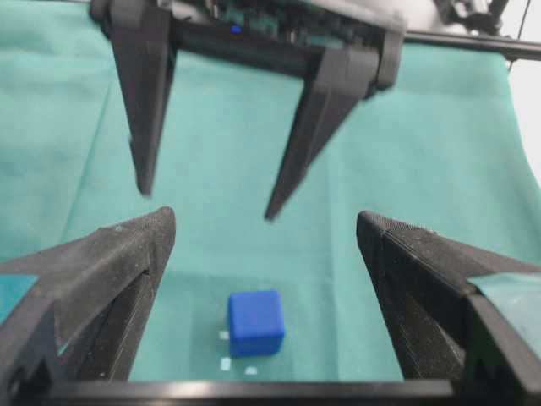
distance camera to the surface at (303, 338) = 0.432 m
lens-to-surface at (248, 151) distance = 0.546 m
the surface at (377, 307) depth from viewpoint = 0.455 m
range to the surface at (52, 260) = 0.108 m
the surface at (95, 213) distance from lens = 0.484 m
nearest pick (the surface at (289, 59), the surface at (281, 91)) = the surface at (289, 59)
